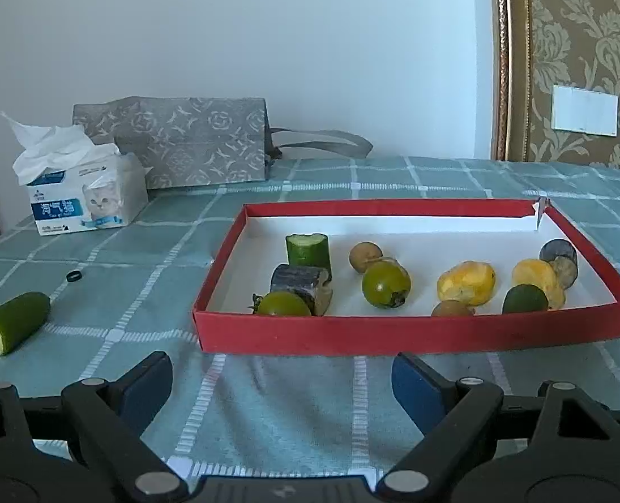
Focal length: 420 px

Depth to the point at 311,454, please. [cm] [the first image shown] 19.8
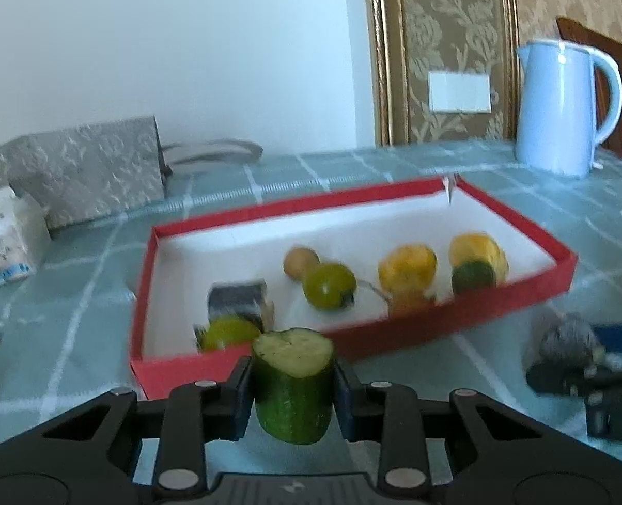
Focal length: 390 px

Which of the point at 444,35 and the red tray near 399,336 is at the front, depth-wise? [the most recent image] red tray near 399,336
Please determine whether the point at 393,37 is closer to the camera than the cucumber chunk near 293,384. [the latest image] no
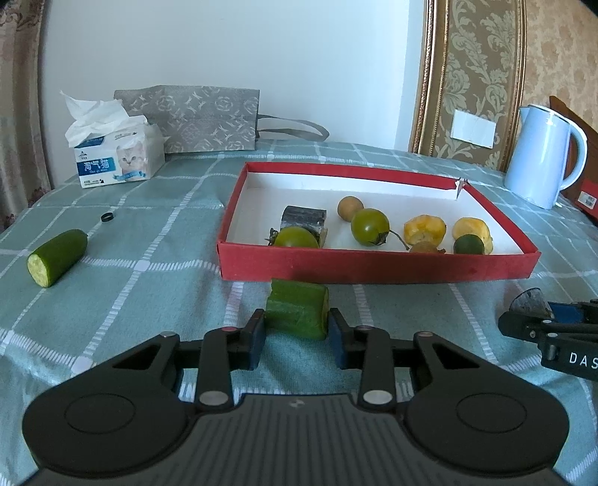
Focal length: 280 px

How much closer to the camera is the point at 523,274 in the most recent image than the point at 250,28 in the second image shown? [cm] 47.8
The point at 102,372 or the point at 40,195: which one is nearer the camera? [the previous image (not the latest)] point at 102,372
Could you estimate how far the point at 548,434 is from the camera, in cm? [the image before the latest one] 6.5
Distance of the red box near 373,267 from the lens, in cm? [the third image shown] 20.2
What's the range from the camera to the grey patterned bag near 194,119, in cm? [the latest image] 45.2
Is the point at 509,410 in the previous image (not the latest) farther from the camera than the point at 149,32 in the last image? no
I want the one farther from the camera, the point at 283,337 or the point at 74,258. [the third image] point at 74,258
